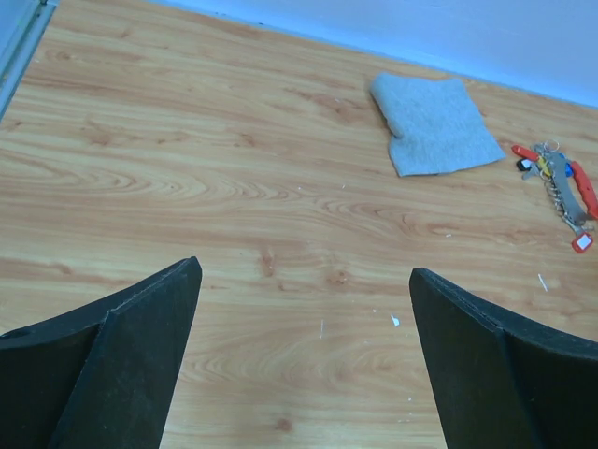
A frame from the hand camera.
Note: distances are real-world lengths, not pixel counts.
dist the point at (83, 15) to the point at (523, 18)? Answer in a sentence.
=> As the crow flies, the point at (83, 15) to the point at (523, 18) is 71 centimeters.
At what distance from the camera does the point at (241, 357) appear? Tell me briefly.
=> The depth of the point at (241, 357) is 38 centimeters.
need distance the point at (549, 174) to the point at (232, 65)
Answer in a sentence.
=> The point at (549, 174) and the point at (232, 65) are 57 centimeters apart.
